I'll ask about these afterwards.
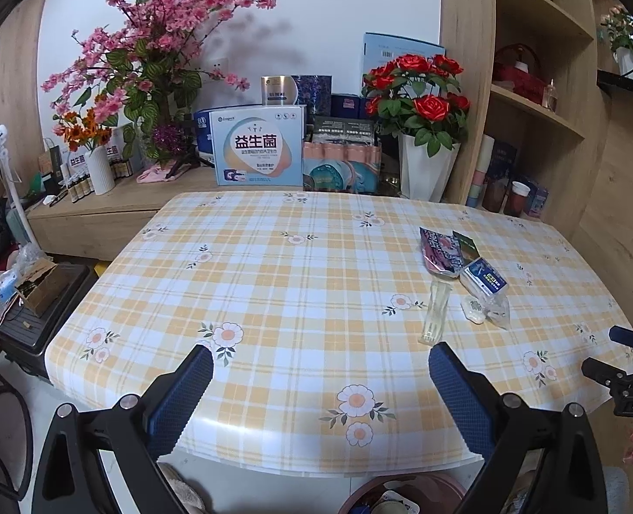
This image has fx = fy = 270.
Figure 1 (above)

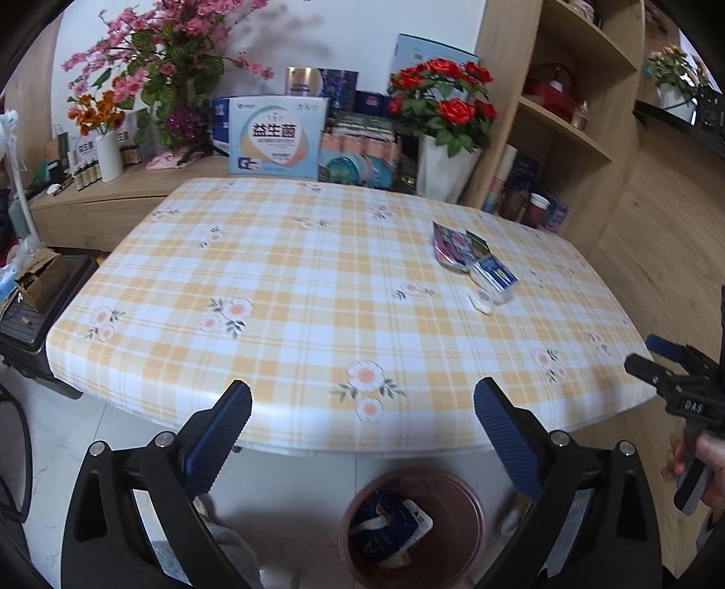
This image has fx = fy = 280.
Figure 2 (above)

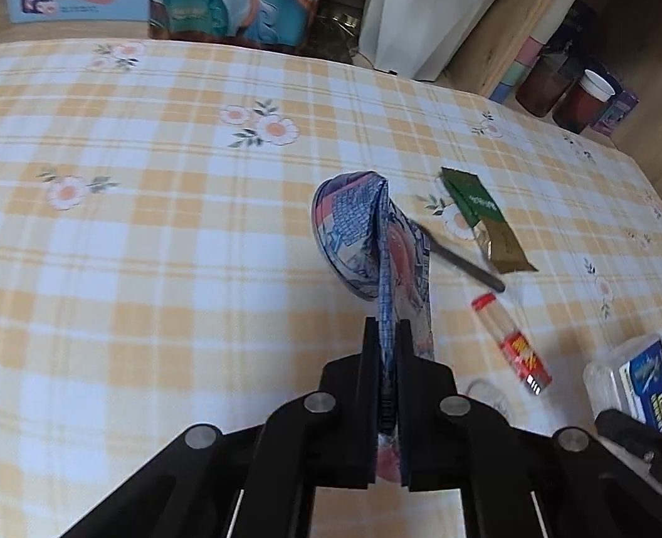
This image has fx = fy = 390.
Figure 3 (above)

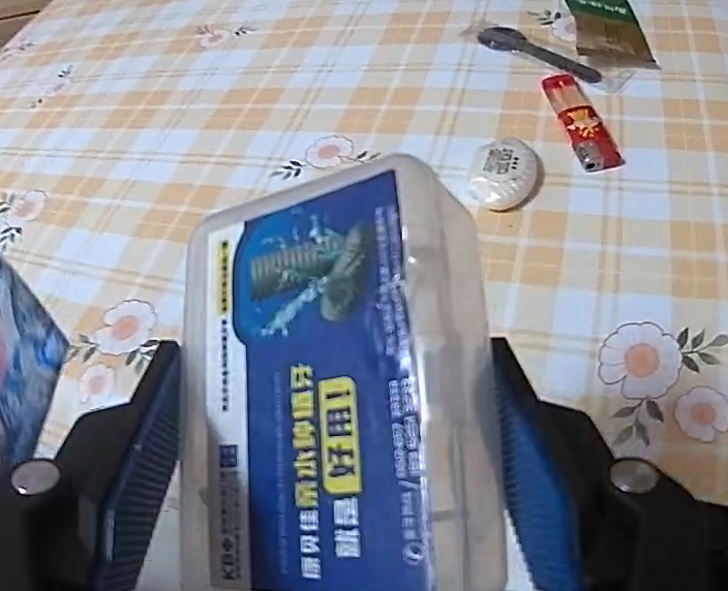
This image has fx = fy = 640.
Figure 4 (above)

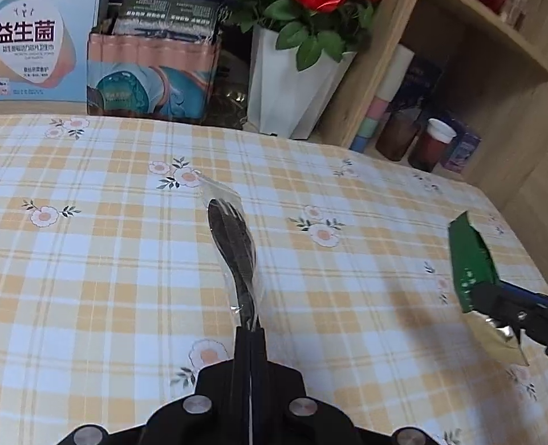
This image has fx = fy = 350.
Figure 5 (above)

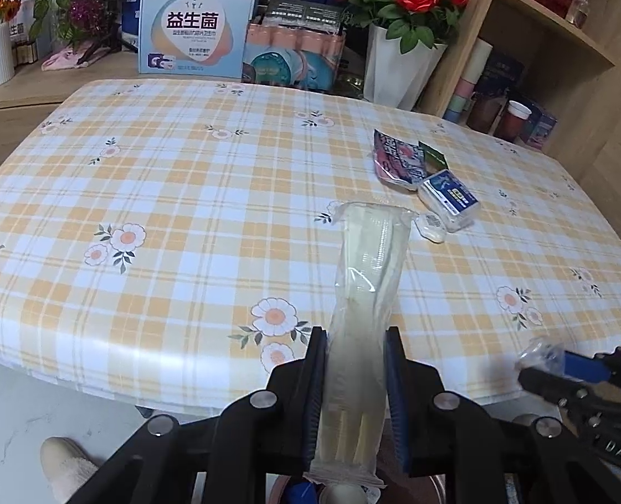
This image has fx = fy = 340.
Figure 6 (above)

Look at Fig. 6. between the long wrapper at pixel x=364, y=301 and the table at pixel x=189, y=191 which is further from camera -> The table lies farther out.
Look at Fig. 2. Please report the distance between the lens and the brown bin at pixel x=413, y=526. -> Roughly 444mm.
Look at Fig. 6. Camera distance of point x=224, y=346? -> Around 261mm.
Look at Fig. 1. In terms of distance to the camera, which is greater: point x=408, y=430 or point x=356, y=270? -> That's point x=356, y=270.
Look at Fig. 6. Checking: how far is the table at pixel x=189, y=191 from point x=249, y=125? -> My estimate is 181mm.
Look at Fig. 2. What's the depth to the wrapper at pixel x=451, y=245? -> It's roughly 474mm from the lens.
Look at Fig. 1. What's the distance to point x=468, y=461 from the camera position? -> The depth is 194mm.
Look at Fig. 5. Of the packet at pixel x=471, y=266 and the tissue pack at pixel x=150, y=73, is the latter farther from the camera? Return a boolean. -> True
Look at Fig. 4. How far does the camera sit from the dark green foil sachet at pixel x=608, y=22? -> Somewhere near 398mm.
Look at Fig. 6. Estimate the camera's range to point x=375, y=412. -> Somewhere near 108mm.
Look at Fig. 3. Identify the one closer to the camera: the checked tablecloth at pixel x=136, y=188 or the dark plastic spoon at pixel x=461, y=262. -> The checked tablecloth, it seems.
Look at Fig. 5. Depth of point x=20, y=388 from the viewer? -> 184mm from the camera.
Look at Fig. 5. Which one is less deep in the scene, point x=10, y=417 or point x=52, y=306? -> It looks like point x=10, y=417 is nearer.
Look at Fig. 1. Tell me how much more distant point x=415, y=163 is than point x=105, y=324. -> Close to 335mm.
